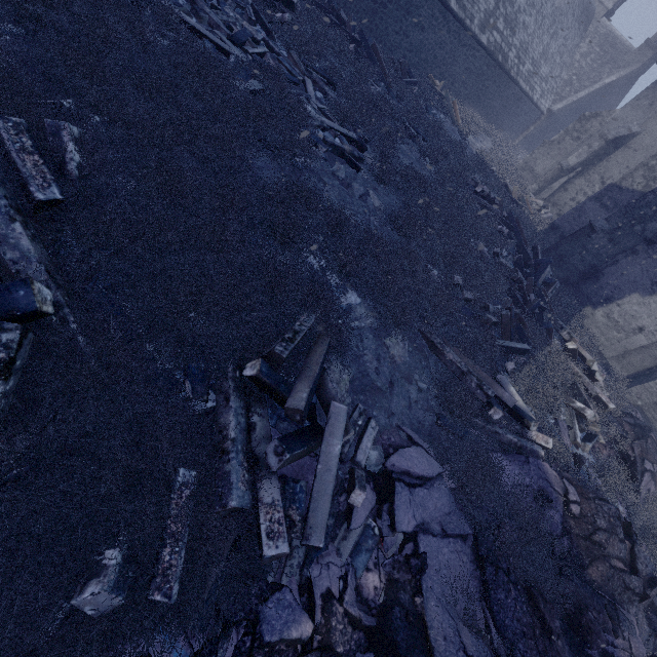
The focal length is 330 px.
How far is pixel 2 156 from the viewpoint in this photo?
2598 mm

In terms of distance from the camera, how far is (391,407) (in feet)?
14.3

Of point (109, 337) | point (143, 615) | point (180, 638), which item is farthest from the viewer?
point (109, 337)

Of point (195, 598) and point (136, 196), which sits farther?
point (136, 196)

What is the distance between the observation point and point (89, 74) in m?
3.74

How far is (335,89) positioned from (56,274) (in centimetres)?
917

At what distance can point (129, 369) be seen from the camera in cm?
259

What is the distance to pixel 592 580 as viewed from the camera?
4582mm

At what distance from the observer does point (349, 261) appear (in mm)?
5191

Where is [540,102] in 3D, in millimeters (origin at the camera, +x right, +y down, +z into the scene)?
(15205, -16236, 23562)

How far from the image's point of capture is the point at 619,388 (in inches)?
368

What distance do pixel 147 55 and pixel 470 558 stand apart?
26.7 feet

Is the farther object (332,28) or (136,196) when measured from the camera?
(332,28)

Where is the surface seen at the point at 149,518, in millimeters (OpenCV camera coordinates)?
(-1192, 1267, 2186)

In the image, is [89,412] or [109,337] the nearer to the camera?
[89,412]

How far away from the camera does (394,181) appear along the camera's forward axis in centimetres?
791

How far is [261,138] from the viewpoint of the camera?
560 cm

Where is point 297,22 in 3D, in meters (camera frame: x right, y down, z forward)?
(-0.91, -8.88, 9.52)

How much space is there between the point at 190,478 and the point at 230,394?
2.45 feet

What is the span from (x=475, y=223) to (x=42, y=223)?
9.96m

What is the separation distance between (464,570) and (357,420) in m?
1.95

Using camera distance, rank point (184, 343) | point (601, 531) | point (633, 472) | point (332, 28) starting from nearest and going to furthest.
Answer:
point (184, 343)
point (601, 531)
point (633, 472)
point (332, 28)

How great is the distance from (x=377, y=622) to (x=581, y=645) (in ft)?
9.79
